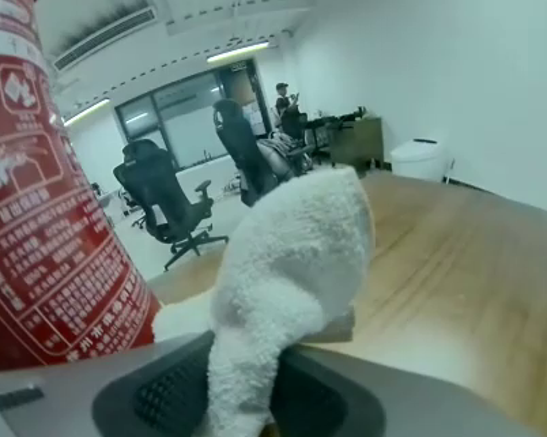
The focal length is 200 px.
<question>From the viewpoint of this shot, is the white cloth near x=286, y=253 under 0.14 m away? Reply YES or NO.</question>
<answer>YES</answer>
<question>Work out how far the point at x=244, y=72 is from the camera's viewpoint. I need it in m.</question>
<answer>3.99 m</answer>
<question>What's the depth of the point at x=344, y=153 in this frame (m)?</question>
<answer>2.98 m</answer>
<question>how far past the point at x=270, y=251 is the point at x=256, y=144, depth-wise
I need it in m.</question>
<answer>1.30 m</answer>
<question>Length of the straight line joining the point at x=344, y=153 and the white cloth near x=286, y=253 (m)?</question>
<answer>3.25 m</answer>
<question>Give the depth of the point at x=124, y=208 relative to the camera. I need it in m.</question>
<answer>4.06 m</answer>
